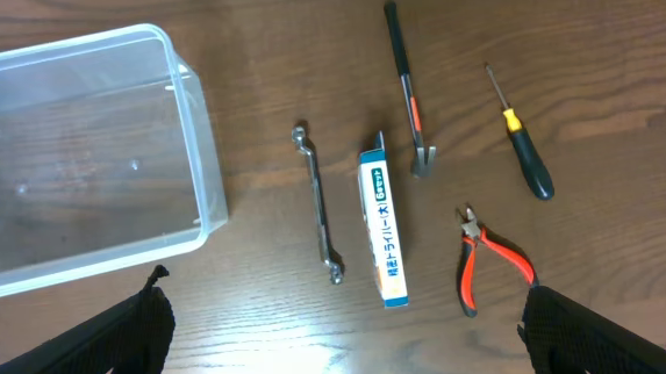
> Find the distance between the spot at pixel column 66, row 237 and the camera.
Its depth is about 0.40 metres.
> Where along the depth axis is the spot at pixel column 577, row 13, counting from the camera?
0.39 metres, roughly.
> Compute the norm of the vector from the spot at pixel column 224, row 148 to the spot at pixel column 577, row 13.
0.40 metres or so.
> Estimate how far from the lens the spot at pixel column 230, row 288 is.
About 0.40 metres from the camera.
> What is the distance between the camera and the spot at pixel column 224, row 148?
Estimated at 0.40 metres.
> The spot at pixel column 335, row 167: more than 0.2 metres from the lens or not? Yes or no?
yes
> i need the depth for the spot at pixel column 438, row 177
The spot at pixel column 438, row 177 sits about 0.39 metres away.
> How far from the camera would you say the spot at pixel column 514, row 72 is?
The spot at pixel column 514, row 72 sits about 0.39 metres away.
